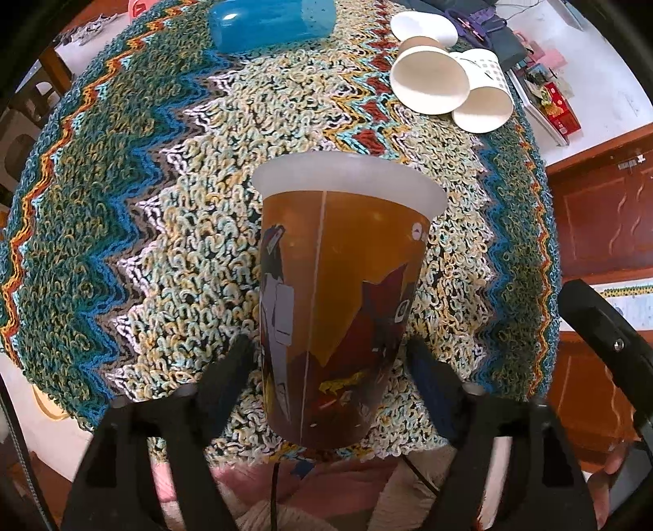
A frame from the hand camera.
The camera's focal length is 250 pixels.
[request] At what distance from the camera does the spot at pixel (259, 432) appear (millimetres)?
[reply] 126
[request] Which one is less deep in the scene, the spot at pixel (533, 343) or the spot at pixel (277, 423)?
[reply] spot at pixel (277, 423)
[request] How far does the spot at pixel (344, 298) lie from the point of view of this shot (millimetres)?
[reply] 77
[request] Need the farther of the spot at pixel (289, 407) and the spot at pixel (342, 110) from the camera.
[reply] spot at pixel (342, 110)
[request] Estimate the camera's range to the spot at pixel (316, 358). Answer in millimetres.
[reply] 80
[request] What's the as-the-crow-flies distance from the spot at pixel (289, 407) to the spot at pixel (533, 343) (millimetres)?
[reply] 288
